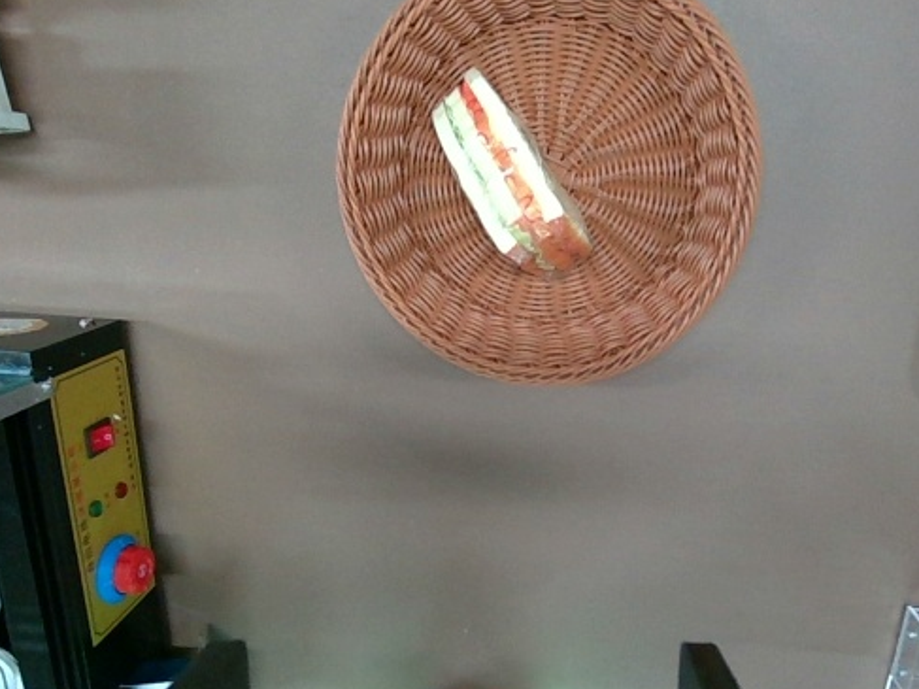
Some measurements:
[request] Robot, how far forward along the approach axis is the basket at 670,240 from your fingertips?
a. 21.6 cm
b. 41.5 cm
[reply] b.
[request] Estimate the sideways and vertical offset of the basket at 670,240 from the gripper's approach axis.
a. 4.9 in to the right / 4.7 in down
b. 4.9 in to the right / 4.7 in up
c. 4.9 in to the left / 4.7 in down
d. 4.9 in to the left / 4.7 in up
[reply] b.
